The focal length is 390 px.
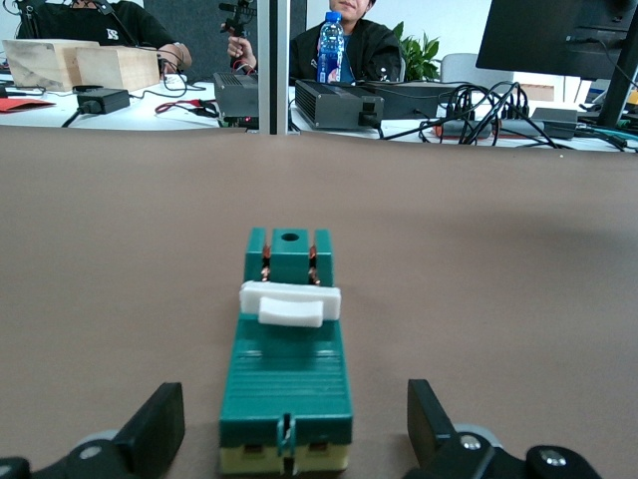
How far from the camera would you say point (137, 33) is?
1662 millimetres

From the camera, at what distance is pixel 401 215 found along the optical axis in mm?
337

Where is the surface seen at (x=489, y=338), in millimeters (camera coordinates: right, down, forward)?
(87, 49, 200)

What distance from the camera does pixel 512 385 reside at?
0.172m

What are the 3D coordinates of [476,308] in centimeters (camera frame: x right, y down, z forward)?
(8.9, 3.7, 22.2)

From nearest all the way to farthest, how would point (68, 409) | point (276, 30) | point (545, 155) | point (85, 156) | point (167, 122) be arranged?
point (68, 409) < point (85, 156) < point (276, 30) < point (545, 155) < point (167, 122)

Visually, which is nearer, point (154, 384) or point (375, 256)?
point (154, 384)

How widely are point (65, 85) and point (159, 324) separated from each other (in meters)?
0.905

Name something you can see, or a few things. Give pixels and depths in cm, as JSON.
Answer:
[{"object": "switch", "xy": [287, 384], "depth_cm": 12.9}]

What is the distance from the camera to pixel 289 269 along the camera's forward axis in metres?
0.173

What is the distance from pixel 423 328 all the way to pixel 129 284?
16.8 centimetres

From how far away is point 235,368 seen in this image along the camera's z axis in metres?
0.134

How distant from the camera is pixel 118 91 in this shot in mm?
717

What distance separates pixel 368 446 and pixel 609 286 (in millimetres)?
209

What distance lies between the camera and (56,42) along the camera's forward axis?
2.735 feet

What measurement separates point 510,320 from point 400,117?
664mm

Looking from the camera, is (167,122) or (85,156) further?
(167,122)

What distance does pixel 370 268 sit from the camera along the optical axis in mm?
255
